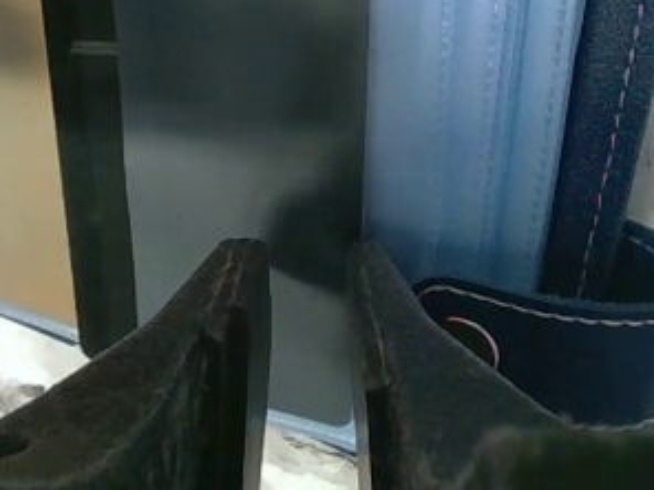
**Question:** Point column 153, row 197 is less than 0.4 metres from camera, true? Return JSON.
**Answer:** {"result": true}

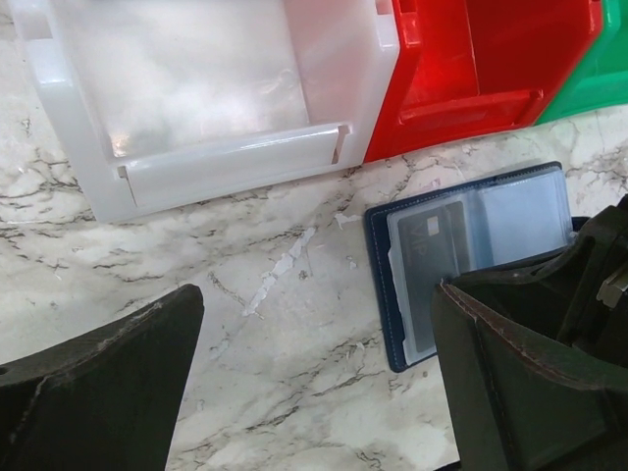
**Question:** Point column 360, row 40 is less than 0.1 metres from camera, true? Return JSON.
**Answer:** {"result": false}

